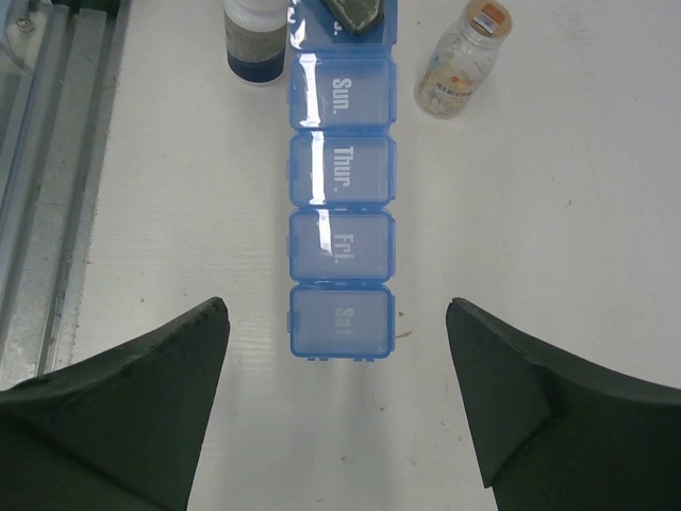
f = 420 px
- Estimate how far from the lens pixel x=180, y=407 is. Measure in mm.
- The camera is 106mm from pixel x=180, y=407.
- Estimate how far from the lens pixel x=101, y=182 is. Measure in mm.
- The camera is 309mm from pixel x=101, y=182.
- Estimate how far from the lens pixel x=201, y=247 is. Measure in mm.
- The camera is 309mm from pixel x=201, y=247.
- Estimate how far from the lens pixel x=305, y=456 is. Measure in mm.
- The camera is 281mm from pixel x=305, y=456.
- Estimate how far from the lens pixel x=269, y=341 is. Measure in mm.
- The camera is 299mm from pixel x=269, y=341.
